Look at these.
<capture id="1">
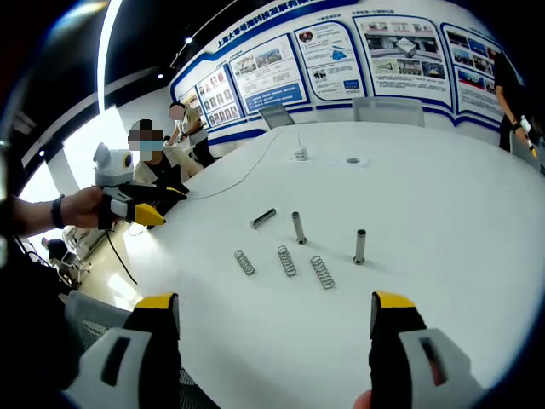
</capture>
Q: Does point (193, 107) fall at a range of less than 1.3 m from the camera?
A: no
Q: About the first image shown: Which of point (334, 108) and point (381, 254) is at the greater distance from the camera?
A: Farther: point (334, 108)
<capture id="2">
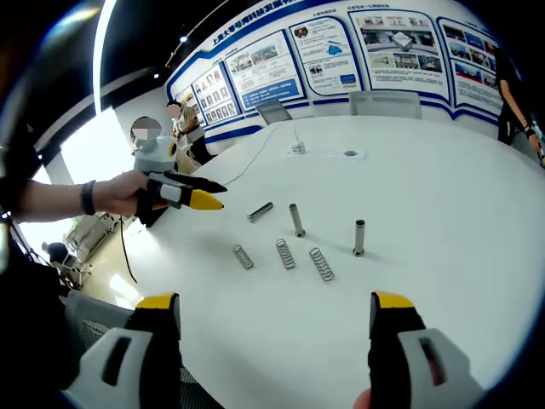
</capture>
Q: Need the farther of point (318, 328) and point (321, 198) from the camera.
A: point (321, 198)
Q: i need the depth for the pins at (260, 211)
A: Roughly 0.36 m from the viewpoint.
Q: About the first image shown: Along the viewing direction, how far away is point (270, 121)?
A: Maybe 1.88 m.
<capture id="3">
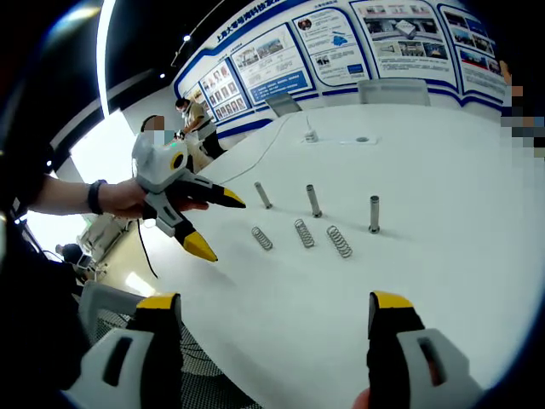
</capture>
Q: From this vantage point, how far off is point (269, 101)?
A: Somewhere near 1.76 m.
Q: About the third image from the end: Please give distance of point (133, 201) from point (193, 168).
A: Approximately 0.93 m.
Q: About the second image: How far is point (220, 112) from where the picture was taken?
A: That's 2.93 m.
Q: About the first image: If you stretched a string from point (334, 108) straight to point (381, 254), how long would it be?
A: Somewhere around 2.20 m.
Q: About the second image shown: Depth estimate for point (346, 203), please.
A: Roughly 0.31 m from the viewpoint.
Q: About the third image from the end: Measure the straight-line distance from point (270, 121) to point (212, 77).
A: Estimated: 1.94 m.
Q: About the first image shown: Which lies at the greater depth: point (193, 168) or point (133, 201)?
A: I think point (193, 168).
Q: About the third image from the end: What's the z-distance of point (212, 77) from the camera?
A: Roughly 2.49 m.
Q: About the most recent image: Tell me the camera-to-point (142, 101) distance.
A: It's about 2.90 m away.
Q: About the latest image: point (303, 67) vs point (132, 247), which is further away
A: Point (132, 247) is farther.
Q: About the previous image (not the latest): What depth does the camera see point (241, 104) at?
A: Looks like 2.58 m.
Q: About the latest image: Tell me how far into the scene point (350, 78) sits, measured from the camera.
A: The depth is 1.53 m.
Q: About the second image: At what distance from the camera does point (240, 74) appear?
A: The camera is 2.16 m from point (240, 74).
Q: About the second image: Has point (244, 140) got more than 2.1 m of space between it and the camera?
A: no
